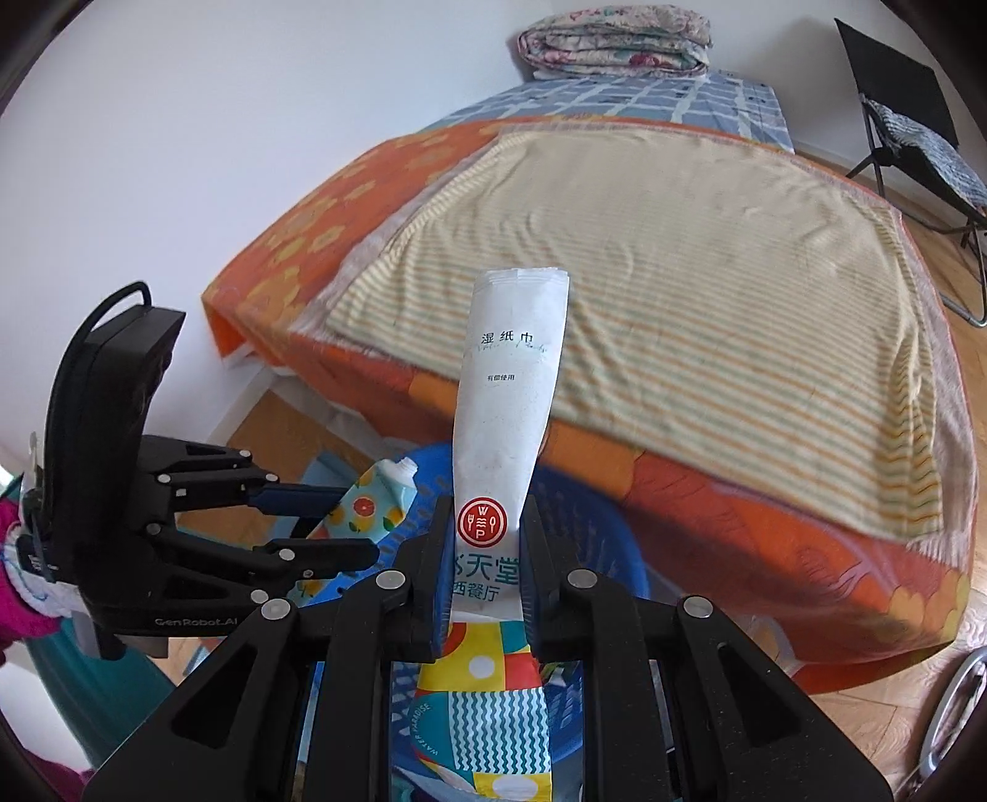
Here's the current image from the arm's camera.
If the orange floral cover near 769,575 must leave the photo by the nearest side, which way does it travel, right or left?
Right
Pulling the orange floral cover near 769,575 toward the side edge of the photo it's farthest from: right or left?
Left
